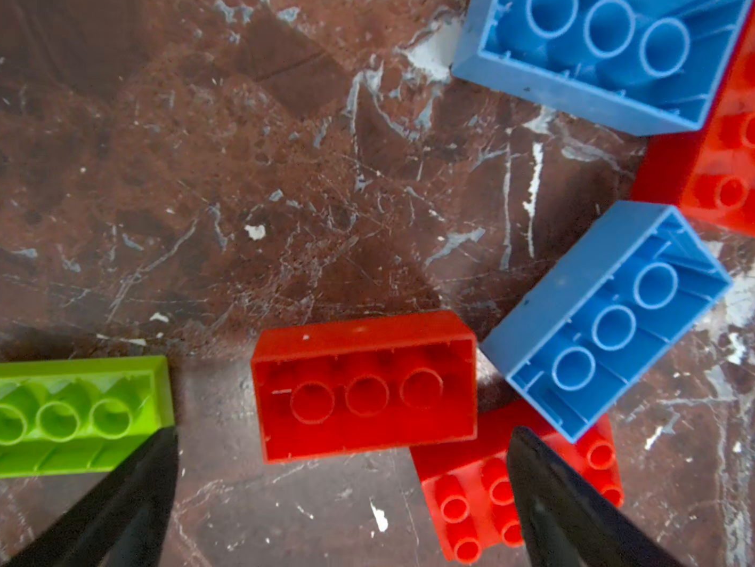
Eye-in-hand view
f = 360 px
A cursor meant for the upturned blue brick at <607, 321> was placed on the upturned red brick at <363, 386> by mistake. Which direction, as seen in this photo, corrects it: right or left?
right
A curtain drawn sideways across the camera's view hides the upturned blue brick at <607, 321> sooner than the upturned lime green brick at <53, 418>. Was it drawn from the right or left?
right
Would 'it's to the right of the upturned lime green brick at <53, 418>' be a correct hint for locating the upturned red brick at <363, 386> in this photo?
yes
